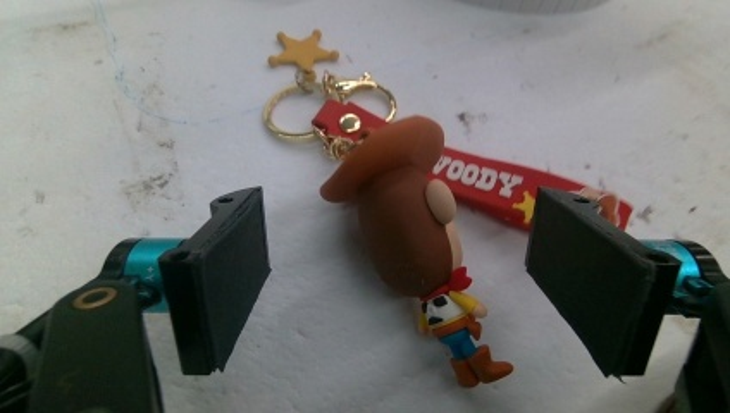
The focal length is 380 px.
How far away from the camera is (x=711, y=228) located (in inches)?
5.37

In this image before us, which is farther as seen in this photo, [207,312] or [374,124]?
[374,124]

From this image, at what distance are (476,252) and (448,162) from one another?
34 millimetres

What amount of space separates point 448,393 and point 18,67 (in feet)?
0.656

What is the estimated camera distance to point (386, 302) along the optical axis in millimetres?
113

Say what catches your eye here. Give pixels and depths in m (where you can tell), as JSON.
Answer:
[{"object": "star charm", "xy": [302, 54], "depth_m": 0.166}, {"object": "gold ring", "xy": [291, 112]}, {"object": "red strap lettered WOODY", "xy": [482, 183], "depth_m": 0.129}]

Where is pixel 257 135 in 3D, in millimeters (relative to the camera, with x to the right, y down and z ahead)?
(-41, -27, 142)

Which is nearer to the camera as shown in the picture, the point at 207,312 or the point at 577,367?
the point at 207,312

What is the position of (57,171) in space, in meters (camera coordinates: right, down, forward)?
(-0.105, -0.012, 0.127)

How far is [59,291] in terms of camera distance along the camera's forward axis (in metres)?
0.107

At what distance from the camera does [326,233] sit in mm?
123

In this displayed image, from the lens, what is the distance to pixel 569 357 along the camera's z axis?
0.109 metres

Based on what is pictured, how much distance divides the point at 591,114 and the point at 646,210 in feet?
0.160

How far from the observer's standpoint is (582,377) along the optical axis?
0.349 ft

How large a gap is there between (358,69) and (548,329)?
125mm

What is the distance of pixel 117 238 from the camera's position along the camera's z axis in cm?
11.6

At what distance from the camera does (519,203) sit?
12.3 cm

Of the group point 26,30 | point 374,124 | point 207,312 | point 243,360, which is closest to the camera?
point 207,312
